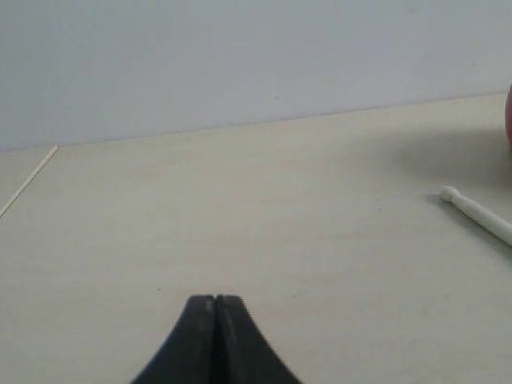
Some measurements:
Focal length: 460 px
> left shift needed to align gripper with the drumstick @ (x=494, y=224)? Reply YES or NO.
NO.
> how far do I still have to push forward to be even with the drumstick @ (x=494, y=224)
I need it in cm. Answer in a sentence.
The remaining forward travel before the fingers are even with the drumstick @ (x=494, y=224) is 27.4 cm.
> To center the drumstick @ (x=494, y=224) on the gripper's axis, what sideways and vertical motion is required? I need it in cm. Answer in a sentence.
The alignment correction needed for the drumstick @ (x=494, y=224) in gripper coordinates is 24.0 cm right and 8.5 cm down.
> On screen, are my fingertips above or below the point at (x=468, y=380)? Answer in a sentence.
The fingertips appear above the point at (x=468, y=380) in the image.
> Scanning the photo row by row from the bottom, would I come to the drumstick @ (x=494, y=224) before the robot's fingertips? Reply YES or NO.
NO.
